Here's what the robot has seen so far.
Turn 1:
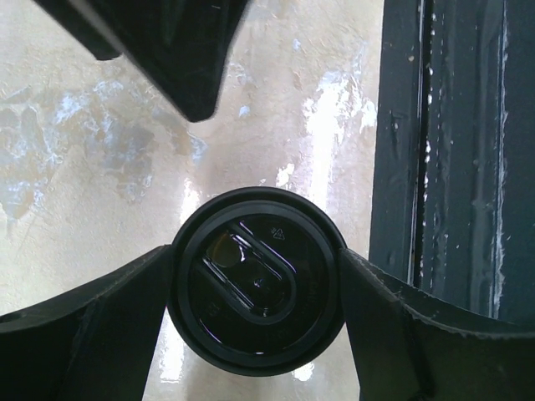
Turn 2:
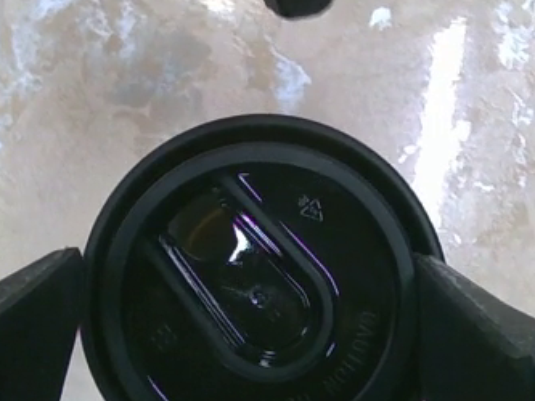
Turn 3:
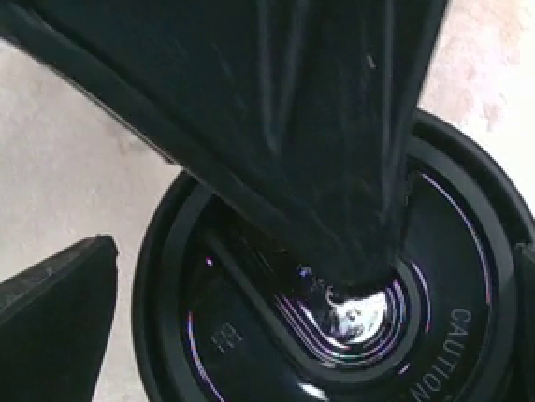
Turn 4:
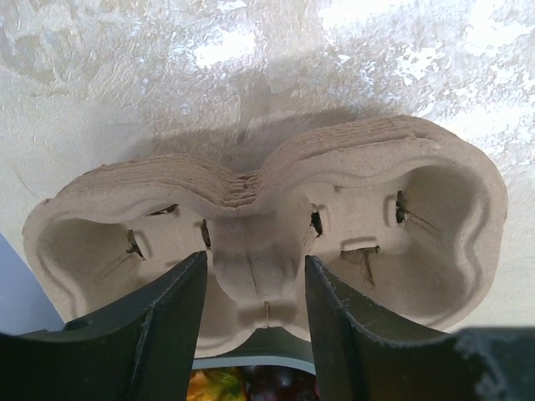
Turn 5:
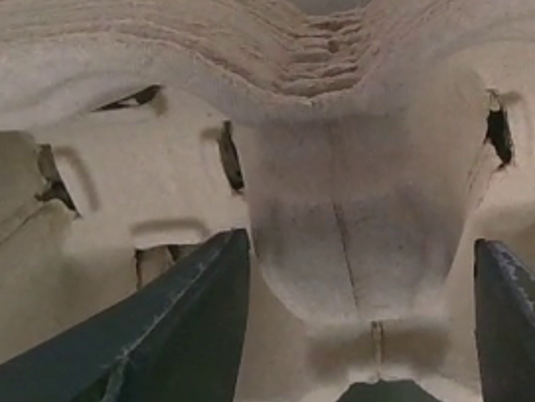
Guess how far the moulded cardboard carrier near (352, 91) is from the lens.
About 12.8 centimetres from the camera.
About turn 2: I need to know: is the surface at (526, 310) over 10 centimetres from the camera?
Yes
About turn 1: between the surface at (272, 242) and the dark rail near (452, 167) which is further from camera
Farther: the dark rail near (452, 167)
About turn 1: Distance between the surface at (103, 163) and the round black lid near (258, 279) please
Close to 16.8 centimetres.
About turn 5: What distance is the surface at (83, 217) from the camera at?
It's about 20.5 centimetres away.
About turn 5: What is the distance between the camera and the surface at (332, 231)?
14.3 centimetres.
